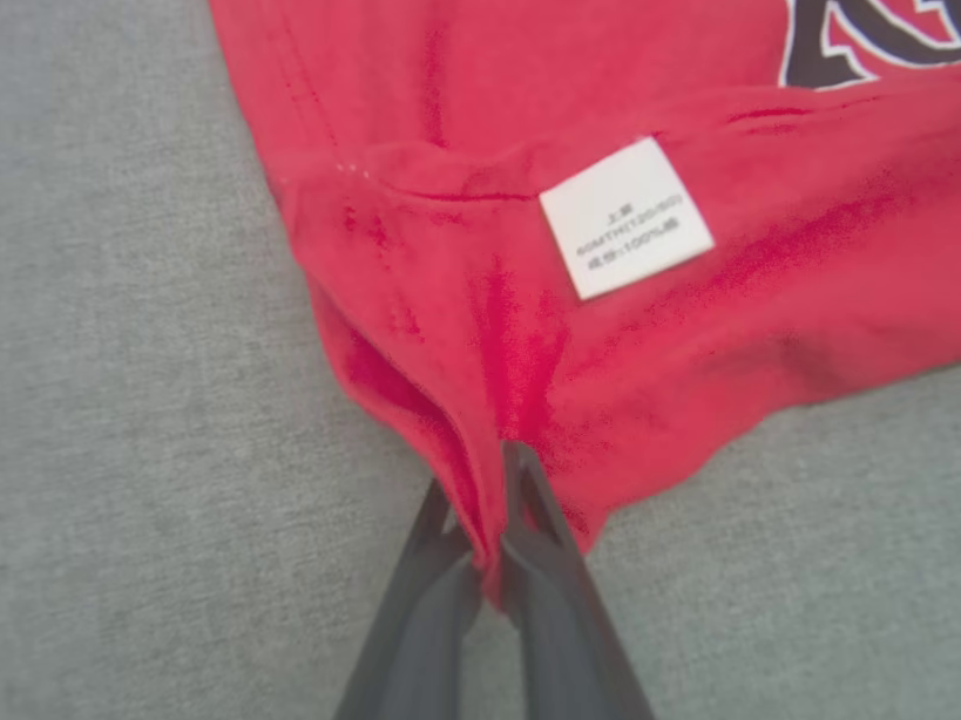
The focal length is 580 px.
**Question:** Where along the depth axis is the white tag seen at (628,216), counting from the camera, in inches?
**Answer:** 4.8

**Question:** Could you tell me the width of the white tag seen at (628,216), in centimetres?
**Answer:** 3.0

